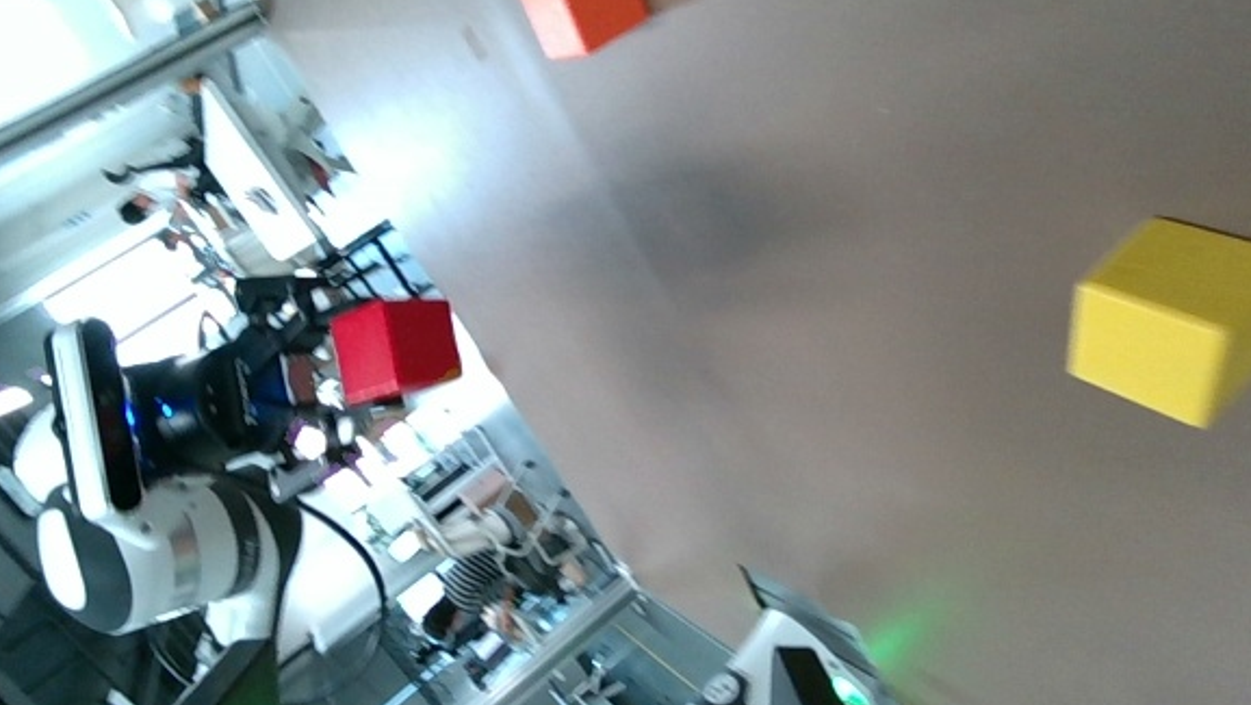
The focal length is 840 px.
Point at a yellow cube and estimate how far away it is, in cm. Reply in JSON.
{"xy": [1174, 324], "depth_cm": 28.0}
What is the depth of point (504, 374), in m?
1.36
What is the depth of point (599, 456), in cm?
119.2
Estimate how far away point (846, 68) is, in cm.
39.7
